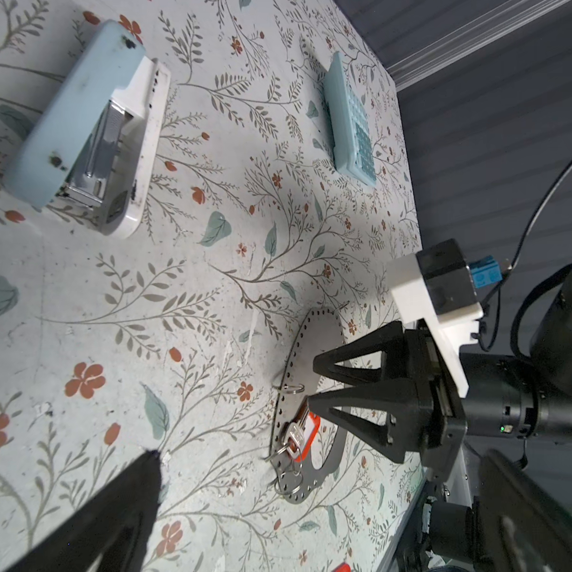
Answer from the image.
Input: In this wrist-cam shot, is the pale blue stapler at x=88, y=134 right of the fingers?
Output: no
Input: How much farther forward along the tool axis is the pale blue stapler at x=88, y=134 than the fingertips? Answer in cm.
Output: 10 cm
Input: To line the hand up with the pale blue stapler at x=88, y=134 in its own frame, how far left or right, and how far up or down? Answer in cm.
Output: left: 10 cm and up: 8 cm
